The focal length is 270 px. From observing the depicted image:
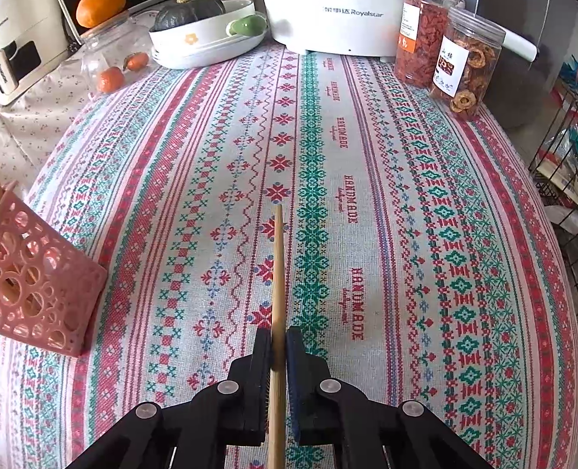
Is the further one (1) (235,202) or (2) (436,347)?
(1) (235,202)

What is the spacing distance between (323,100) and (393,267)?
0.18m

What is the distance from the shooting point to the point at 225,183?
0.615ft

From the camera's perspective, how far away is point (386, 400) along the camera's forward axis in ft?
0.35

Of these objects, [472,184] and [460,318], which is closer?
[460,318]

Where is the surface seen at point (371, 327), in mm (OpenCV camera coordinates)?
(43, 48, 129)

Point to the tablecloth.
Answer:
[365,206]

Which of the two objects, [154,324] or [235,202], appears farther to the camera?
[235,202]

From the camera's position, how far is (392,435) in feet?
0.18

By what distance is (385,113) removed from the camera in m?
0.22

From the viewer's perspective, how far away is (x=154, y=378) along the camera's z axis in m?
0.12

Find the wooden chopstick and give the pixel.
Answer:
(277, 275)

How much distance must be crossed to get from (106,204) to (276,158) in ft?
0.49

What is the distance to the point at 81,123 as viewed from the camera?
281 mm

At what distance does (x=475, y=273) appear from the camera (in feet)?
0.46

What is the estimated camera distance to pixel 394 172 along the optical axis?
0.605 feet

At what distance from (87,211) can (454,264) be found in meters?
0.29

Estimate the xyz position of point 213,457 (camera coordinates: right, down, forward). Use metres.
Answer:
(-0.017, 0.051, 0.044)

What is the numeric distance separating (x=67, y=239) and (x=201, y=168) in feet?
0.46
